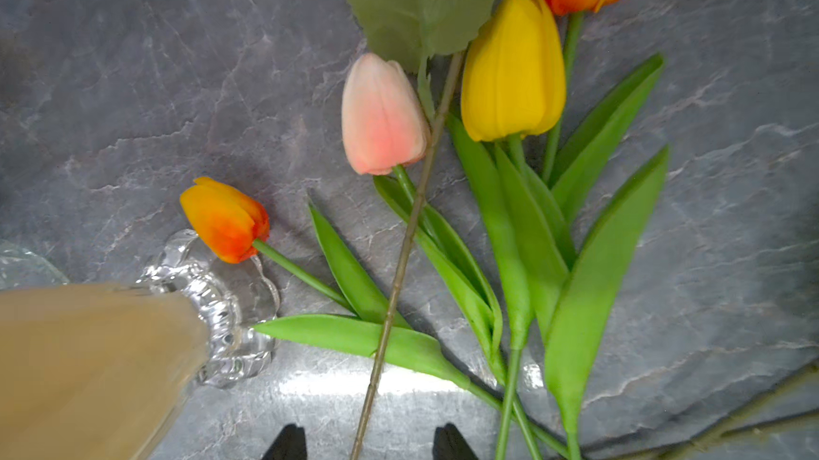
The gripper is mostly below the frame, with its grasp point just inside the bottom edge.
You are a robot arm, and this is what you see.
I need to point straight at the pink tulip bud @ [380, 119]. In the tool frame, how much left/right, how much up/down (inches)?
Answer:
It's 0.2 inches right and 3.1 inches up.
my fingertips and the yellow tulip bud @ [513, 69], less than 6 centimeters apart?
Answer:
Nope.
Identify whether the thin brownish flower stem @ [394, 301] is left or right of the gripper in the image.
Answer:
Right, as far as I can tell.
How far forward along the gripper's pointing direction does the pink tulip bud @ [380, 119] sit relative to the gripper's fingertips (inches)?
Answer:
2.9 inches from the fingertips.
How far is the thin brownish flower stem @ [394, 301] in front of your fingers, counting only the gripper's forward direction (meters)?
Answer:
Looks like 0.061 meters.
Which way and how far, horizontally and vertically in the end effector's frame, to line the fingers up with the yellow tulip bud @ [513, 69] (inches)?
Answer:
Go 1.9 inches right and 3.7 inches up.
